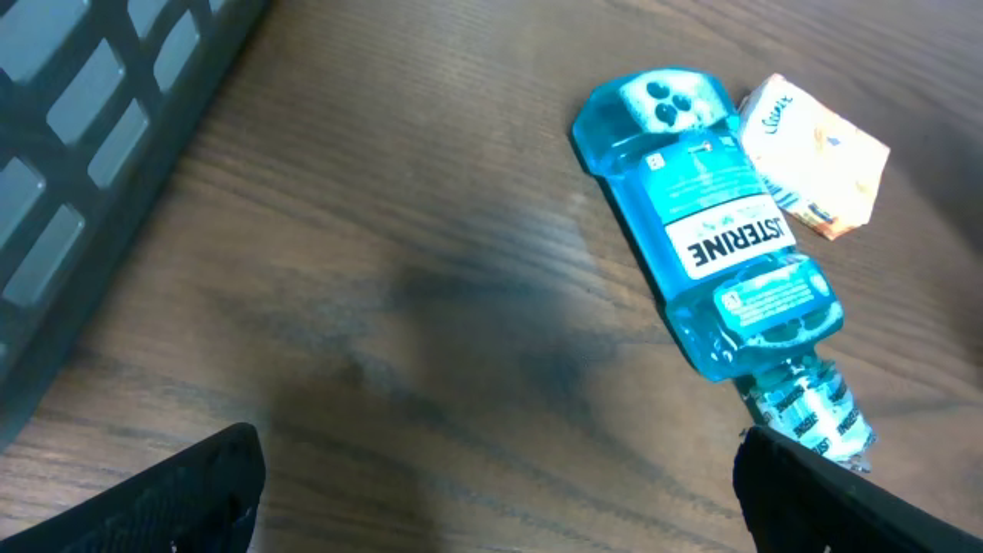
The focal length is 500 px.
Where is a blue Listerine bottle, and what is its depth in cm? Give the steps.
Location: (753, 304)
Opposite edges: (666, 312), (794, 242)
Apparent size = sqrt((794 - 666)^2 + (312 - 242)^2) = 146 px
Actual size: about 5.7 cm
Depth = focal length * actual size / apparent size = 500 * 5.7 / 146 = 19.5 cm
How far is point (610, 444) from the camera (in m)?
0.195
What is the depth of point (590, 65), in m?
0.263
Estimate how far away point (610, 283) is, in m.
0.219
